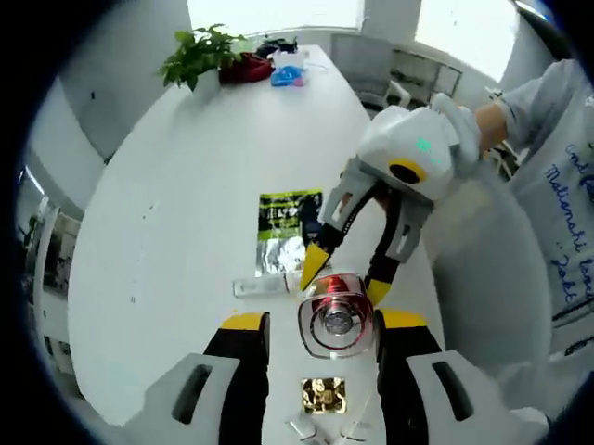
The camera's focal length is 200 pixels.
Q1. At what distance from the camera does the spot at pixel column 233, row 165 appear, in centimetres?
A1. approx. 40.3 cm

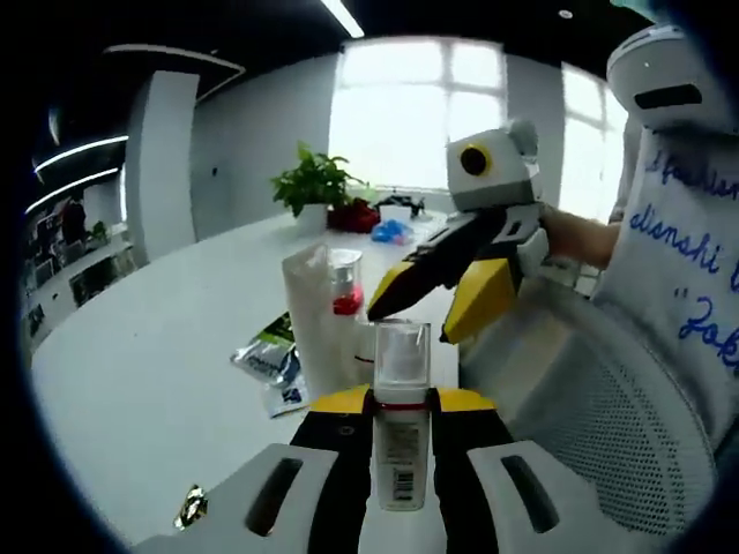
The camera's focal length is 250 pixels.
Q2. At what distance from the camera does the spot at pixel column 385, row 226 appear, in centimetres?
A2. approx. 86.5 cm

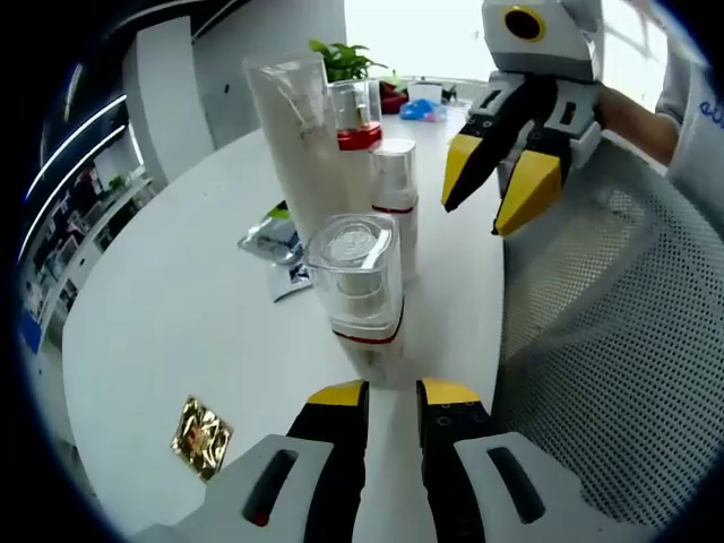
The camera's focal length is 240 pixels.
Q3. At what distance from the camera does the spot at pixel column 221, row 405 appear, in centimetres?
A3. approx. 14.2 cm

